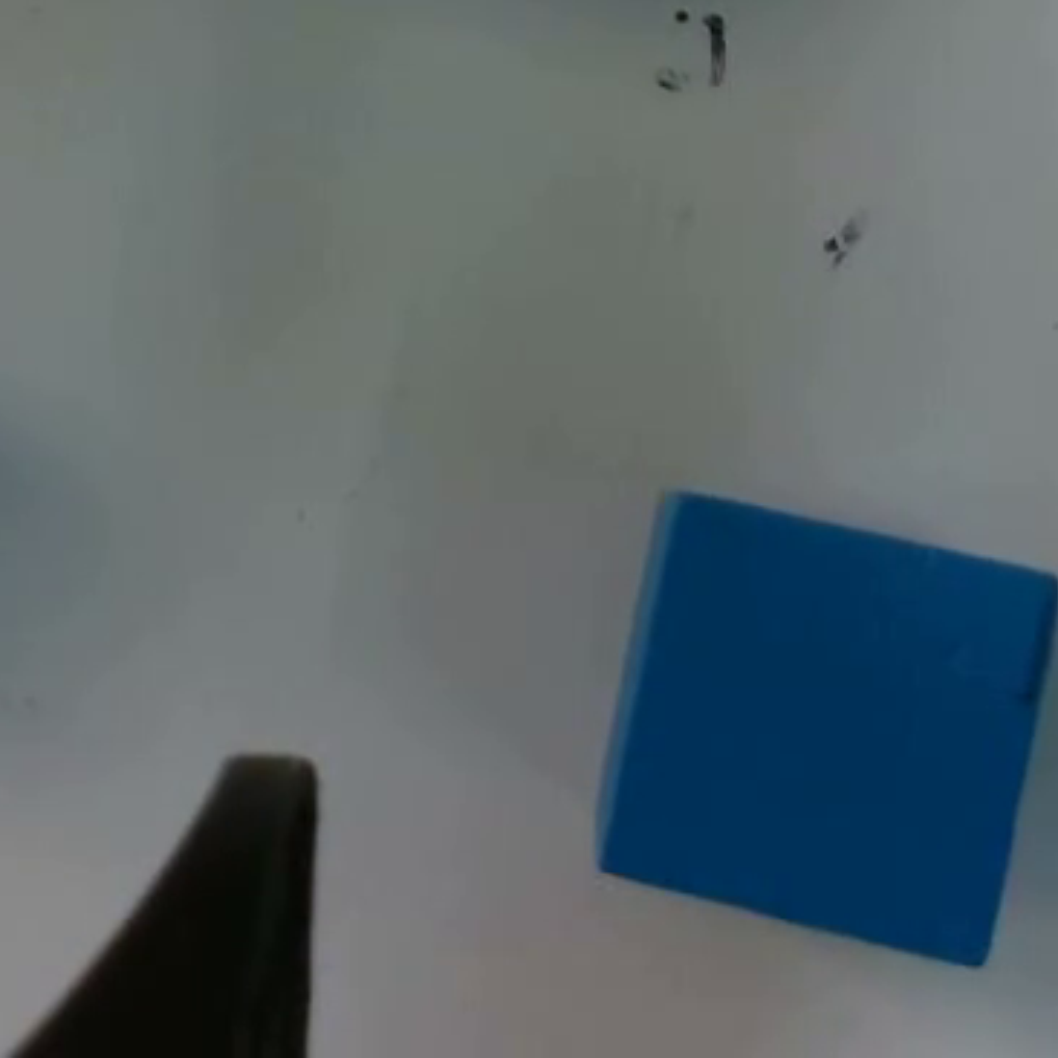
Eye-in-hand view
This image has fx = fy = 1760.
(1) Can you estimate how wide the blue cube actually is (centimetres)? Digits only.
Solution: 5.1
